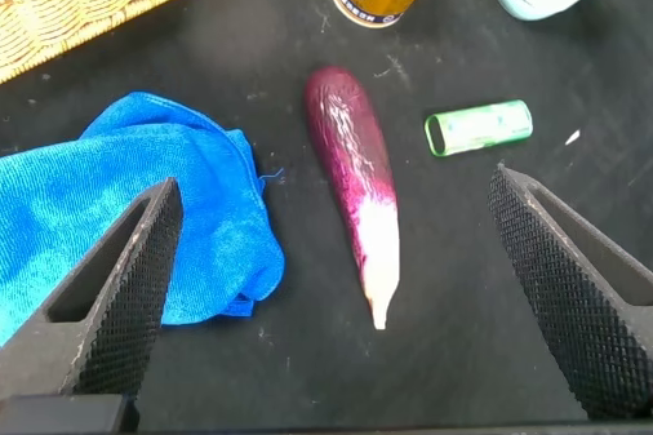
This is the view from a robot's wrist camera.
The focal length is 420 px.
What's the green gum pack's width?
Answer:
Around 31 millimetres
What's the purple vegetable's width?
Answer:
Around 35 millimetres
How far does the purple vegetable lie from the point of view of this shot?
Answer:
Around 258 millimetres
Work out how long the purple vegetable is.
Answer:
Around 149 millimetres
